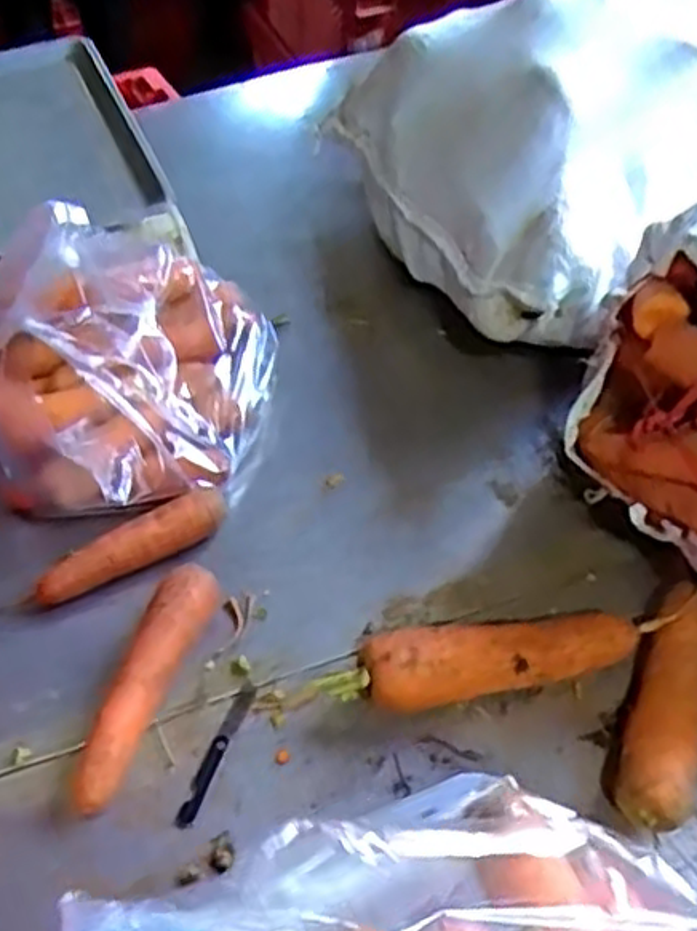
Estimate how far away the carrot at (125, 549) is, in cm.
72.7
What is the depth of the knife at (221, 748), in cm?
65.4
